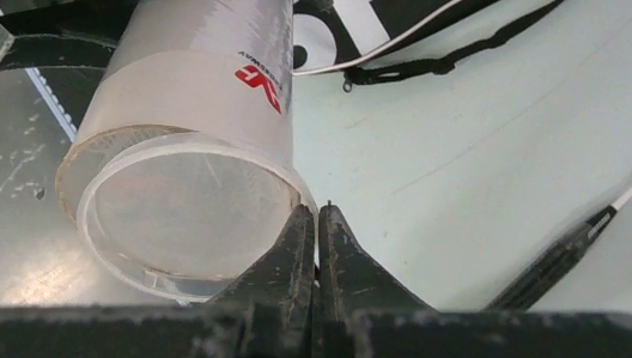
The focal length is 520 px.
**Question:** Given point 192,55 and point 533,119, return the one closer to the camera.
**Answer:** Point 192,55, I think.

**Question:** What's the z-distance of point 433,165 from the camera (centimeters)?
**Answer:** Around 47.2 cm.

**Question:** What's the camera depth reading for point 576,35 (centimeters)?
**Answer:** 44.3 cm or so.

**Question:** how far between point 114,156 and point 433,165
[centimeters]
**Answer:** About 36.8 cm apart.

